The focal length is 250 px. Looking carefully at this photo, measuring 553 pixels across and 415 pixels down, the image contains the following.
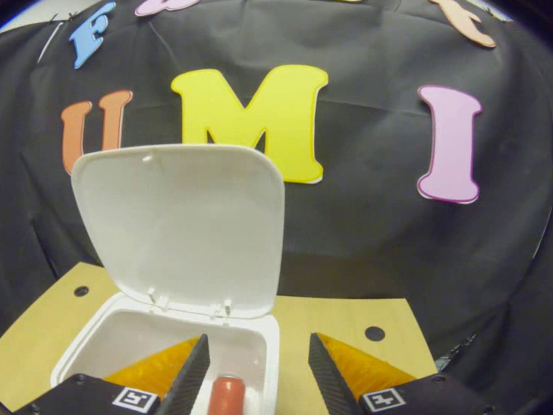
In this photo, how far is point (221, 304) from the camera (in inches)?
8.87

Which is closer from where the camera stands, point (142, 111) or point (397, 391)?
point (397, 391)

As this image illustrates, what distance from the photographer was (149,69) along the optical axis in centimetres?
45.8

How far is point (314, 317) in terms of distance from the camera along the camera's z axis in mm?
545

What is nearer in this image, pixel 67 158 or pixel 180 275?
pixel 180 275

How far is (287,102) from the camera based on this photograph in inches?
18.23

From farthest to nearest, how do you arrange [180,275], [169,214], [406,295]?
[406,295] > [180,275] > [169,214]

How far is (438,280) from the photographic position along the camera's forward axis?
1.756ft

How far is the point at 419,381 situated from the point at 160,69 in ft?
2.330

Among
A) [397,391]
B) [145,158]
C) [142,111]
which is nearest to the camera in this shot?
[397,391]

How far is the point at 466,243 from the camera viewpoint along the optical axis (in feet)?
1.576

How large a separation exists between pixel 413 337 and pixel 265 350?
0.498 meters

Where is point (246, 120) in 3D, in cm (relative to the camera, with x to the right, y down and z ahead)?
(-5.9, -21.2, 48.2)

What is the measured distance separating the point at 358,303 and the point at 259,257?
53.5 cm

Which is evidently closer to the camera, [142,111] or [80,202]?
[80,202]

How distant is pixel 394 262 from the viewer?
21.39 inches

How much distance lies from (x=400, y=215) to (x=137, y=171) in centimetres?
50.7

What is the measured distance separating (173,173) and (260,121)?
0.370m

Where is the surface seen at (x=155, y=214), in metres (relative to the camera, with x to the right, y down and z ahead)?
(-0.096, 0.004, 0.177)

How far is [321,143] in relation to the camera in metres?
0.480

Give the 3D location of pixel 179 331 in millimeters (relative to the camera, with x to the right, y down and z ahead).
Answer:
(-113, 163, 230)

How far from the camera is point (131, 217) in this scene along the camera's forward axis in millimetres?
177

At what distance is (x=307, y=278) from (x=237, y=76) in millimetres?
572
